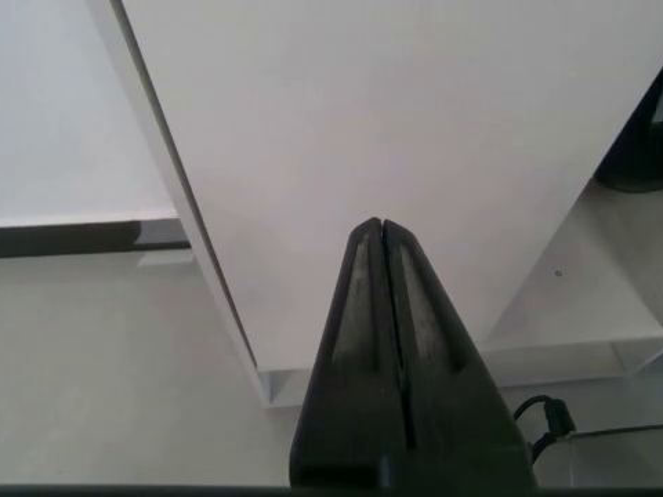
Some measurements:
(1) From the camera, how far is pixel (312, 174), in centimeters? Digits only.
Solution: 24.4
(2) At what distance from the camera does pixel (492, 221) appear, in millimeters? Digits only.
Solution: 288
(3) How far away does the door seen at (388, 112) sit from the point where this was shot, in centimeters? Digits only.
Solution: 21.9
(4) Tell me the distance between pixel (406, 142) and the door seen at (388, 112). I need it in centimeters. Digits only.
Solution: 2.2
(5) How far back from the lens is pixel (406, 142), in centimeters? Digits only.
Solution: 23.4
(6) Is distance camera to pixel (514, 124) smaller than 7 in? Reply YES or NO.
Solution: NO.
